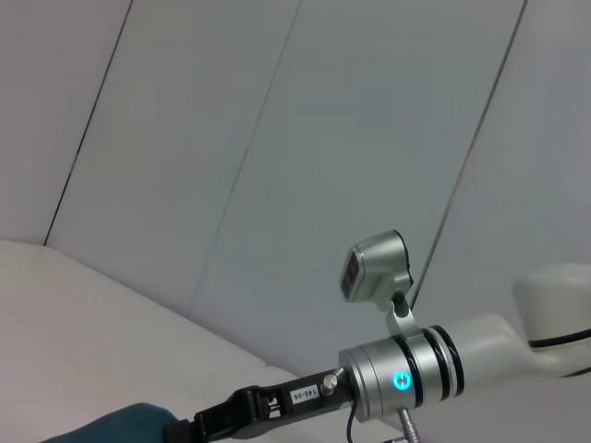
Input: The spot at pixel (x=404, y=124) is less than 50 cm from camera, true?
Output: nope
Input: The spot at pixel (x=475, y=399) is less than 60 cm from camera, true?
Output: nope
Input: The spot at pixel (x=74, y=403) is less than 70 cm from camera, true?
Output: yep
